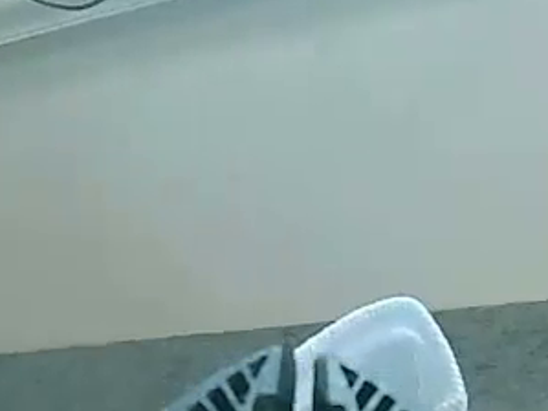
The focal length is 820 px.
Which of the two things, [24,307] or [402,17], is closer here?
[402,17]

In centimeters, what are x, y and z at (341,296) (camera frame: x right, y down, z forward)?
(4.9, 6.6, 60.1)

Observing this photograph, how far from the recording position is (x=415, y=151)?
0.543 meters

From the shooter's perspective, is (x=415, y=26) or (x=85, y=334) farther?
(x=85, y=334)

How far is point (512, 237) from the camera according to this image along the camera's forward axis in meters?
0.541

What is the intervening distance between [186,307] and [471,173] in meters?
0.257

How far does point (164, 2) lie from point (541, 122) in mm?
263

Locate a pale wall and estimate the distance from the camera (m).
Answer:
[488,103], 0.526 m

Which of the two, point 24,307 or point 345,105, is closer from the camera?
point 345,105

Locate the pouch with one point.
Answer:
[396, 344]

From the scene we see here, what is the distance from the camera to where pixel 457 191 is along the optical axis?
542mm

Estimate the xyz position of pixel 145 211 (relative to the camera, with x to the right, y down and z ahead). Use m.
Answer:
(-0.098, 0.005, 0.648)

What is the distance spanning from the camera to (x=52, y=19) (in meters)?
0.599

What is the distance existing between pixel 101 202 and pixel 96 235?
0.030 m

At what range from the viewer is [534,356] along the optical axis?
47.0 centimetres

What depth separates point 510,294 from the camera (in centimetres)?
55.7

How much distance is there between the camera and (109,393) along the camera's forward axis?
592mm

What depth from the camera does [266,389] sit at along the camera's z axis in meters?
0.122

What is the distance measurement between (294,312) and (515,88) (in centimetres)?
23.3
